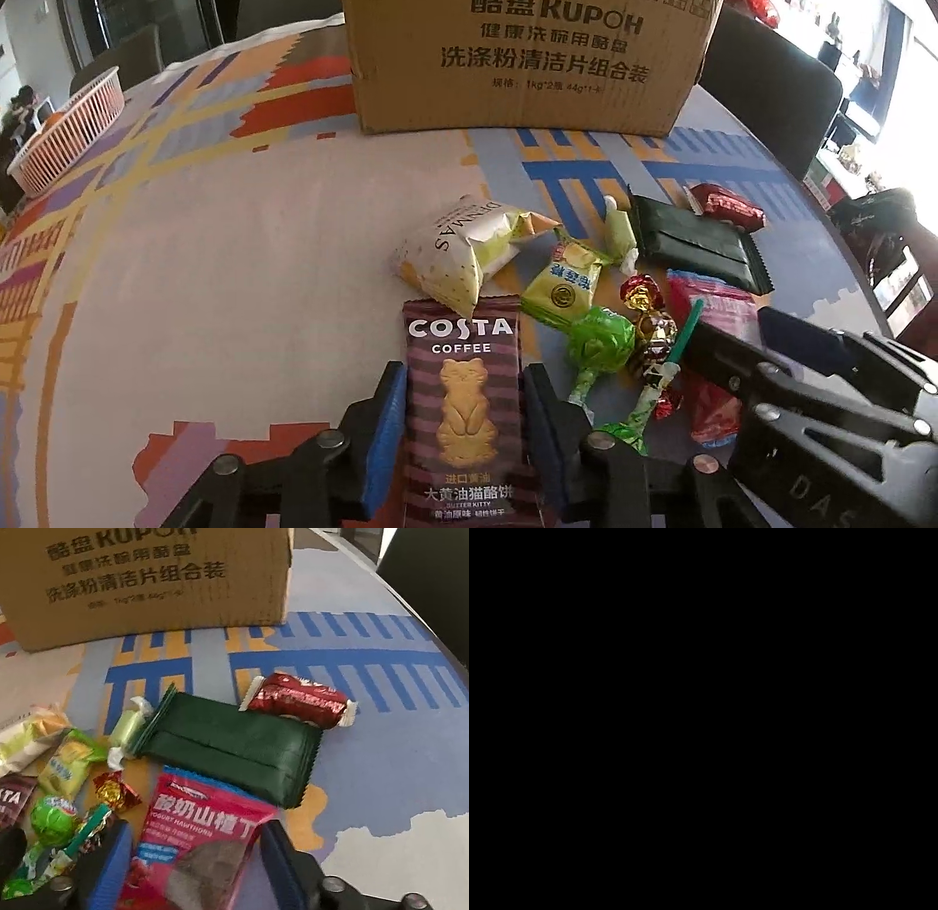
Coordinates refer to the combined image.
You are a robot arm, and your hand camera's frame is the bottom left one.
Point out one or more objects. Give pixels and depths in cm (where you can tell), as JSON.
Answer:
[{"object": "red yogurt hawthorn packet", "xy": [192, 868], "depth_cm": 10.5}, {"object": "dark green packet", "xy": [231, 746], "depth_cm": 14.6}, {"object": "dark chair", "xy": [458, 596]}, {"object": "red wrapped bar", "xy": [299, 700], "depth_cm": 15.8}]

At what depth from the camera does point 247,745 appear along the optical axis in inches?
5.76

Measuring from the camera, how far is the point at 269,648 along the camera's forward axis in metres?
0.213

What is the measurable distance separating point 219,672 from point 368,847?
137 mm

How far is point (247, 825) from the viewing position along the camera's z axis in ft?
0.391

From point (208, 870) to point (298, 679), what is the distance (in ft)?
0.362

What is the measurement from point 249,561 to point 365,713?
0.122 meters

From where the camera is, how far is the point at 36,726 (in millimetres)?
139

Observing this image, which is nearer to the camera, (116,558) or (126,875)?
(126,875)

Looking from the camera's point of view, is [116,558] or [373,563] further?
[373,563]

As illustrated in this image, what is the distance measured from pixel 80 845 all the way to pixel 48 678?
157mm

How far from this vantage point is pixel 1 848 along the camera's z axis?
9.7cm

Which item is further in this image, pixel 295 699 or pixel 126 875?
pixel 295 699

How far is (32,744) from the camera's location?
139 millimetres

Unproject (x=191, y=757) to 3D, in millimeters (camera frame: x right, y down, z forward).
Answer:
(-21, 18, 142)

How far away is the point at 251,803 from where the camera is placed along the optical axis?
129 millimetres

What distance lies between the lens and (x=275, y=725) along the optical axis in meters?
0.155

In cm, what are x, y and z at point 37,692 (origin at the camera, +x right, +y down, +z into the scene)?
(-14.8, -2.4, 19.1)
